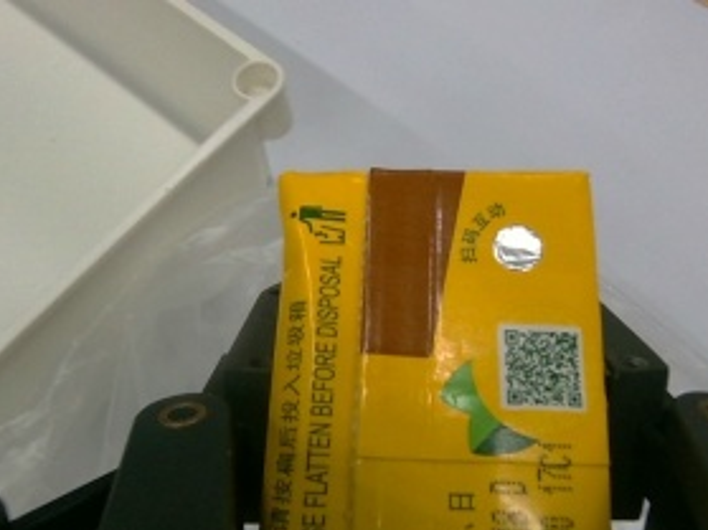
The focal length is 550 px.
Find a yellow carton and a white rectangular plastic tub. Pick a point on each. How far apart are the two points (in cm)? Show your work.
Yellow carton: pixel (437, 472), depth ≈ 7.0 cm
White rectangular plastic tub: pixel (64, 120), depth ≈ 29.2 cm
Gap across the image ≈ 21.6 cm
Depth gap = 29.2 - 7.0 = 22.2 cm
Total distance = √(gap across the image² + depth gap²) = √(21.6² + 22.2²) = 31.0 cm
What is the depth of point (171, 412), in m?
0.072
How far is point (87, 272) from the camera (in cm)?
17.9
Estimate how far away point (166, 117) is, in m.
0.289
